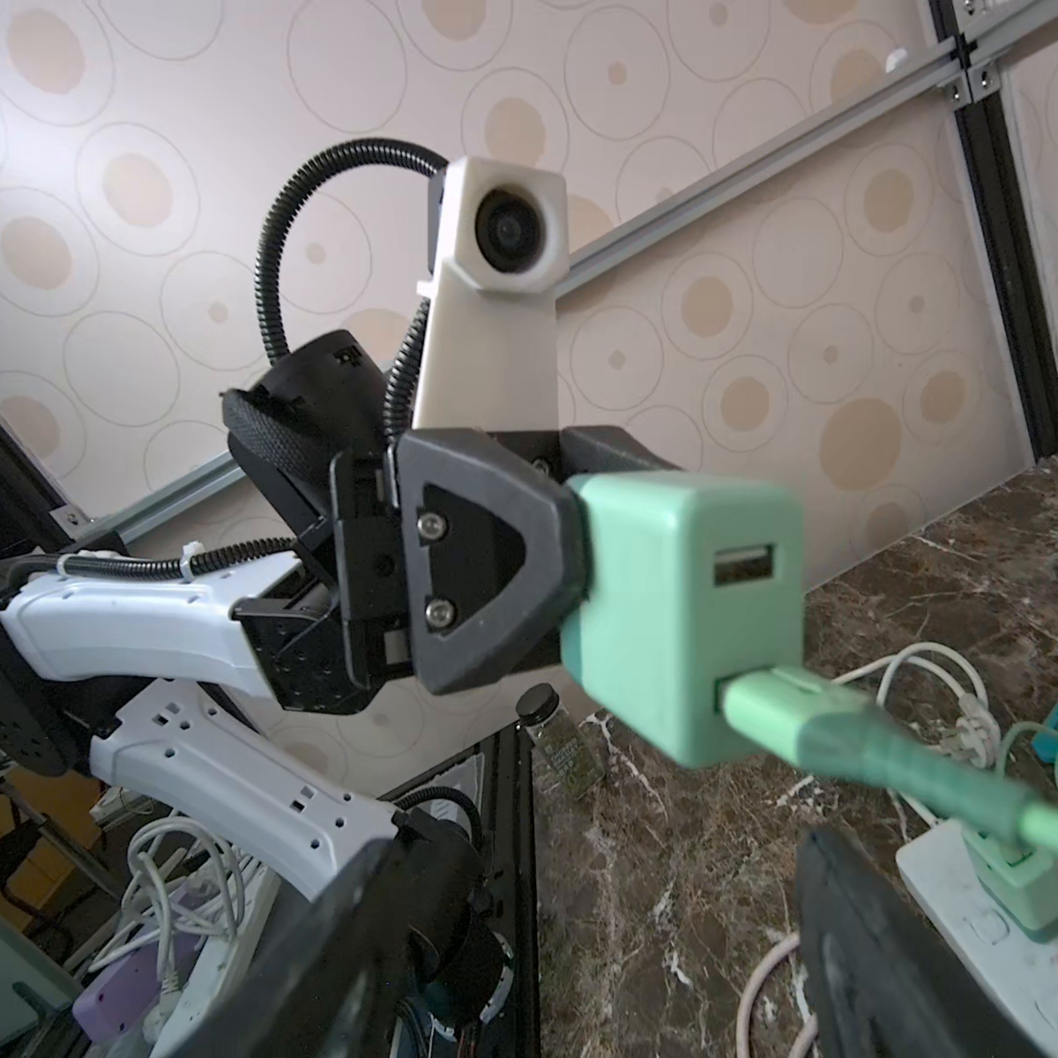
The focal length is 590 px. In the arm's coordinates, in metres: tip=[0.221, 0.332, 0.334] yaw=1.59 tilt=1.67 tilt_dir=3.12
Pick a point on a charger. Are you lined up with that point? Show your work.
Charger: pixel (682, 622)
Going straight down, the gripper lands: below the picture
Offset right in the picture ≈ 0.027 m
Offset up in the picture ≈ 0.004 m
Picture right, in the arm's axes = (cos(yaw), sin(yaw)) = (cos(1.59), sin(1.59)) = (-0.019, 1.000)
Picture up, in the arm's axes = (-sin(yaw), cos(yaw)) = (-1.000, -0.019)
Move = offset right * picture right + offset up * picture up = 0.027 * (-0.019, 1.000) + 0.004 * (-1.000, -0.019) = (-0.005, 0.027) m
Goal = tip + move = (0.221, 0.332) + (-0.005, 0.027) = (0.216, 0.359) m
Length of the move = sqrt((-0.005)^2 + 0.027^2) = 0.027 m
Lined up (within 0.02 m)? 0.027 >= 0.02, so no
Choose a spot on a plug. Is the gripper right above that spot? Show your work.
Plug: pixel (784, 706)
Going straight down, the gripper lands: below the picture
Offset right in the picture ≈ 0.036 m
Offset up in the picture ≈ -0.007 m (measured in the arm's xy plane; from this camera angle, the point appears above the landing spot)
Picture right, in the arm's axes = (cos(yaw), sin(yaw)) = (cos(1.59), sin(1.59)) = (-0.019, 1.000)
Picture up, in the arm's axes = (-sin(yaw), cos(yaw)) = (-1.000, -0.019)
Move = offset right * picture right + offset up * picture up = 0.036 * (-0.019, 1.000) + (-0.007) * (-1.000, -0.019) = (0.006, 0.036) m
Goal = tip + move = (0.221, 0.332) + (0.006, 0.036) = (0.227, 0.368) m
Length of the move = sqrt(0.006^2 + 0.036^2) = 0.036 m
Lined up (within 0.02 m)? 0.036 >= 0.02, so no
